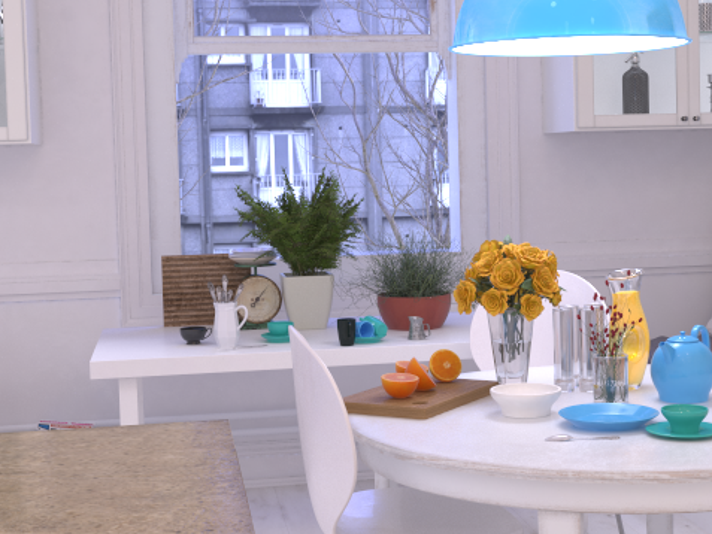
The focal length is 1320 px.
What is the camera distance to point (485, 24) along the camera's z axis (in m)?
2.91

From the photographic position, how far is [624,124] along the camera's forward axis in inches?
177

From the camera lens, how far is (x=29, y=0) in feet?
14.2

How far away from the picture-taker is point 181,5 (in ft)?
15.7

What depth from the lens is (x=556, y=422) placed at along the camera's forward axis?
8.59 feet

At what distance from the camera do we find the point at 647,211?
16.3 feet

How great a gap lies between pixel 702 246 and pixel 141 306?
82.8 inches

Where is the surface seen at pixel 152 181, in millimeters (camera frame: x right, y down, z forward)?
(-719, -306, 4725)

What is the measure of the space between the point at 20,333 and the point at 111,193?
1.90ft

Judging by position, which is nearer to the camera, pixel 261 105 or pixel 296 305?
pixel 296 305

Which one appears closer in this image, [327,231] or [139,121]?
[327,231]

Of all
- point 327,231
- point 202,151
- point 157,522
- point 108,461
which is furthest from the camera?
point 202,151

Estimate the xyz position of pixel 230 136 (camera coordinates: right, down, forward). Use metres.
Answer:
(-0.76, -0.79, 8.03)

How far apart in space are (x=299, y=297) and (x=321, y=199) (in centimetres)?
32

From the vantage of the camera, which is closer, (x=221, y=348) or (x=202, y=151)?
(x=221, y=348)

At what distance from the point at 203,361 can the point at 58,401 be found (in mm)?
1158

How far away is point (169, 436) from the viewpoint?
1575 mm

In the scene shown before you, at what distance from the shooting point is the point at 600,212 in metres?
4.93

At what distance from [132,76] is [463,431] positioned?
2510 mm

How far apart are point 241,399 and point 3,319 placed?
870mm

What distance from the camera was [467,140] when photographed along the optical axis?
4874 millimetres

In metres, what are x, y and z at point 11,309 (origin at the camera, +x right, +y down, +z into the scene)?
(-1.19, 0.15, 4.66)

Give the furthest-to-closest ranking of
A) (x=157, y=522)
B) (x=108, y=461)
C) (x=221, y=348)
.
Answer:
(x=221, y=348) > (x=108, y=461) > (x=157, y=522)
